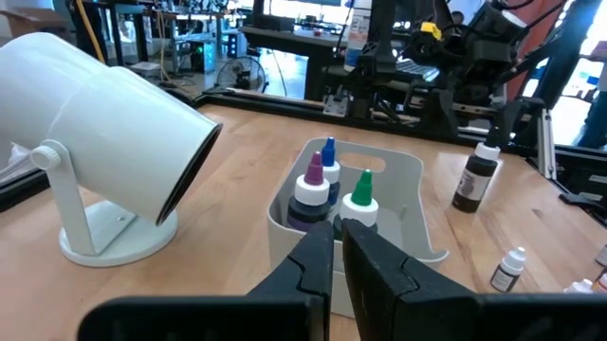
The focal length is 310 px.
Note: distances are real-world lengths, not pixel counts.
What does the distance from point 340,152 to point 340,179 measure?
0.121 feet

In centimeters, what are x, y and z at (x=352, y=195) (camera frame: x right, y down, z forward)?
(3.5, 1.6, 22.9)

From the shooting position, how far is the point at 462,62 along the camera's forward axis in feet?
1.541

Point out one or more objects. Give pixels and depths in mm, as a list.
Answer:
- grey tray (417, 203): 328 mm

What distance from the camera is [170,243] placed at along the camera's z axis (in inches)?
12.32

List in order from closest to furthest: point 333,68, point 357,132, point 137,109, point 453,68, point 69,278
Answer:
point 137,109
point 69,278
point 453,68
point 357,132
point 333,68

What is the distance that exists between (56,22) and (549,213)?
648.6cm

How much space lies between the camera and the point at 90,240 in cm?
26.0

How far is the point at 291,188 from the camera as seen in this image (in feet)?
1.003

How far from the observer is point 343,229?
103 mm

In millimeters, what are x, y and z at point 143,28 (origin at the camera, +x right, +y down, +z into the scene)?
(-2178, -1952, 4092)

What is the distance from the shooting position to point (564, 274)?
0.337 meters

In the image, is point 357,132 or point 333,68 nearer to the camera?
point 357,132

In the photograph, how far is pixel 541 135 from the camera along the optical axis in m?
0.615

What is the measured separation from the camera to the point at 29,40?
0.733 feet

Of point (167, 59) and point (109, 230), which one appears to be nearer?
point (109, 230)

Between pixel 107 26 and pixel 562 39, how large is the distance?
187.42 inches

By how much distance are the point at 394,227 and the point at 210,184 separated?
0.249 m
